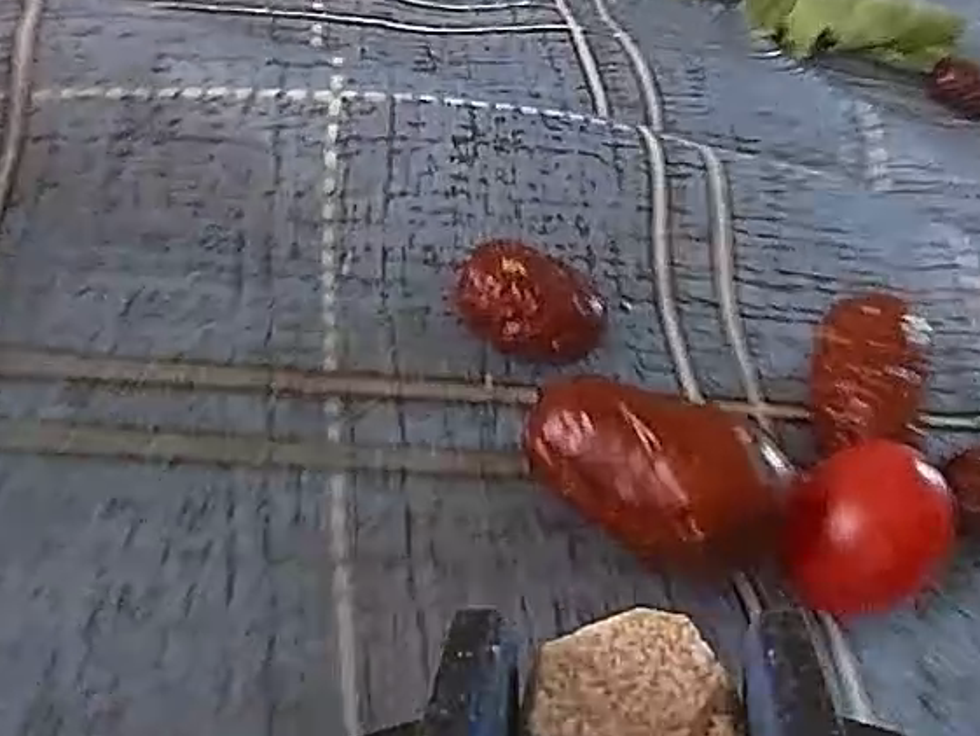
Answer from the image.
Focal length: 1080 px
[request] To protect a centred gripper from the wrinkled date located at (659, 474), on which side should a bumper pad go, right or left?
[reply] Right.
[request] Which half of the frame is the better place to drop a tool that must not touch the wrinkled date, right or left?
[reply] Left.
[request] Moving sideways, through which edge could the red cherry tomato located at (874, 521) leave the frame after the shorter trip: left or right?
[reply] Right.
[request] Which side border of the image, right or left, has less space between it and the red cherry tomato located at (874, 521)?
[reply] Right.
